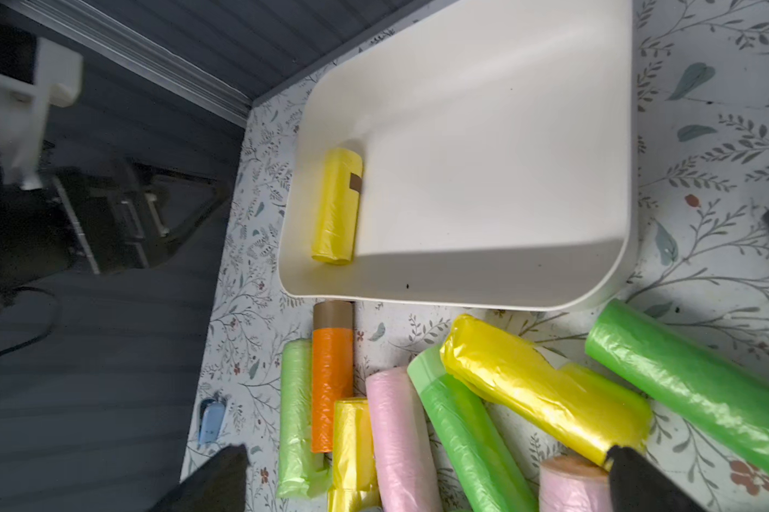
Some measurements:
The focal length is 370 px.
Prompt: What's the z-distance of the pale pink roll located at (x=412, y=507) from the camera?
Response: 29.4 cm

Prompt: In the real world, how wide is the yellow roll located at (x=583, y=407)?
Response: 4.7 cm

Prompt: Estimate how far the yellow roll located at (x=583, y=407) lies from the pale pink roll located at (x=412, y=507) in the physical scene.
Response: 16.0 cm

